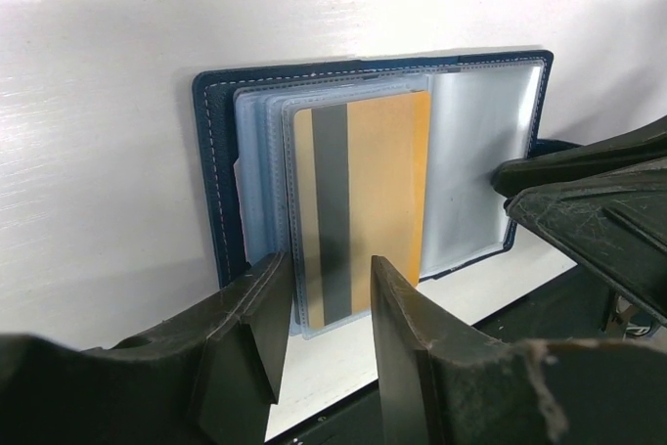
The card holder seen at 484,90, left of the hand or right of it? Right.
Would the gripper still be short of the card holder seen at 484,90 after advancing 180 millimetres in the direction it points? No.
